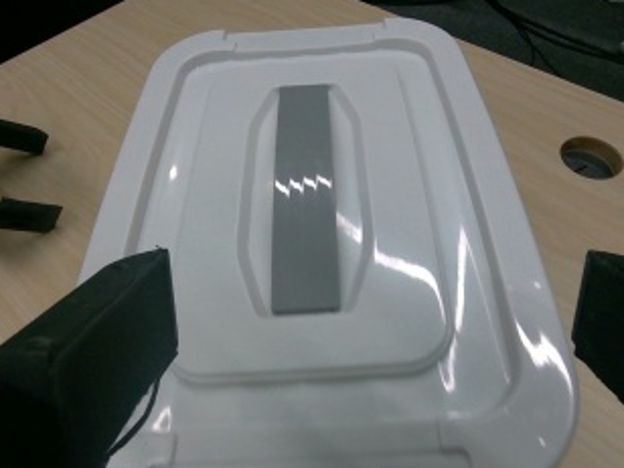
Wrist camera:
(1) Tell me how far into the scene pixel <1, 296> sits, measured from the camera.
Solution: About 12.9in.
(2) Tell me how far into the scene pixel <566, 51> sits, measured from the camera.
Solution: About 57.7in.
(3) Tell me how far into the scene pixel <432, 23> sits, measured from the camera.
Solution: About 63.6in.
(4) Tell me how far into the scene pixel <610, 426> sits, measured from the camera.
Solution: About 9.5in.
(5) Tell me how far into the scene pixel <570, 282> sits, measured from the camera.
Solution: About 11.5in.
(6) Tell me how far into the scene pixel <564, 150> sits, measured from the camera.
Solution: About 14.7in.
